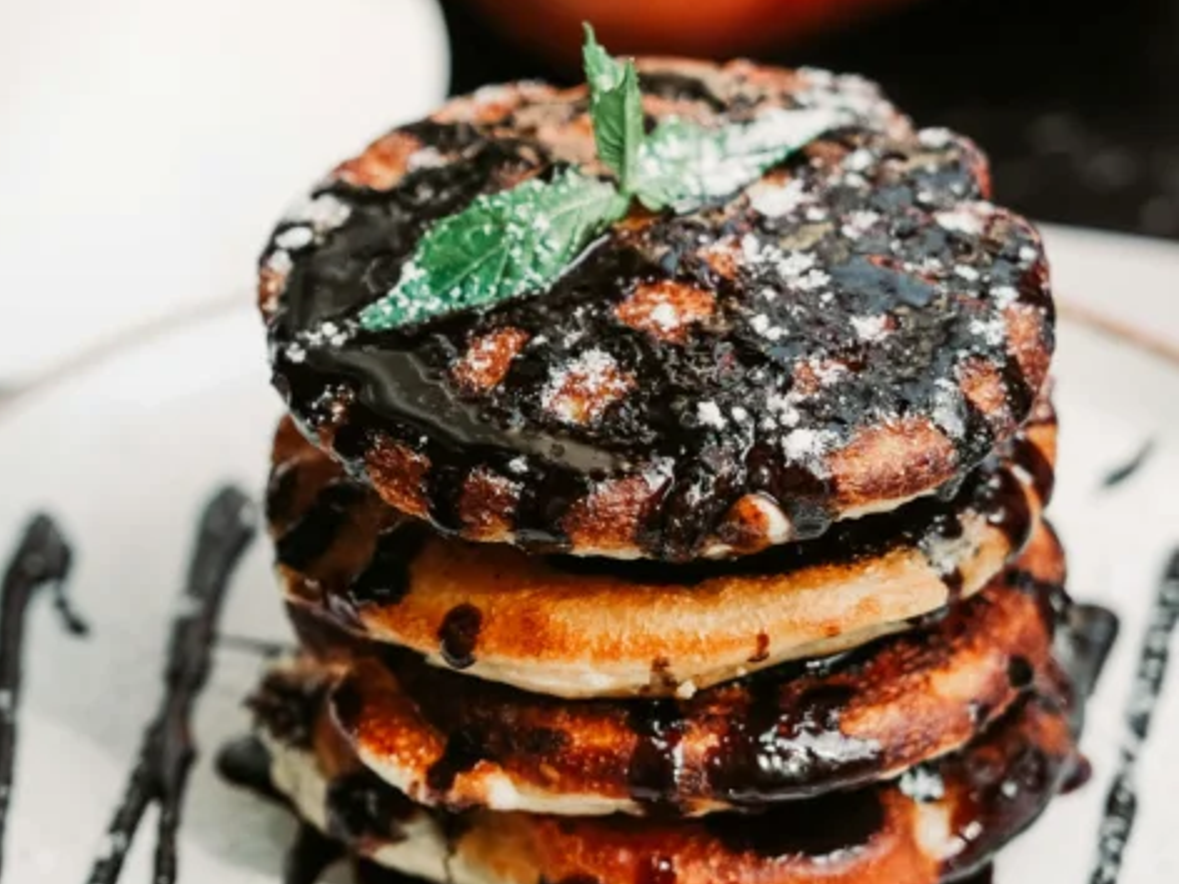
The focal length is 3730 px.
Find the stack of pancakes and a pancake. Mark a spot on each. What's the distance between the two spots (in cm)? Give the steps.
Stack of pancakes: at (670, 525), depth: about 47.6 cm
Pancake: at (695, 855), depth: about 50.6 cm
Gap in the image plane: about 4.7 cm
Depth gap = 50.6 - 47.6 = 3.0 cm
Straight-line distance = sqrt(gap in the image plane^2 + depth gap^2) = sqrt(4.7^2 + 3.0^2) = 5.6 cm
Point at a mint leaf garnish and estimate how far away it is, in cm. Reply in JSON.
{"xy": [588, 198], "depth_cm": 50.9}
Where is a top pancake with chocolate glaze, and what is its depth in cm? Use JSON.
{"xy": [668, 330], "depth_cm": 49.3}
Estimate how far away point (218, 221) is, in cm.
65.9
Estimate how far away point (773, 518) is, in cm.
47.6
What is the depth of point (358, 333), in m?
0.499
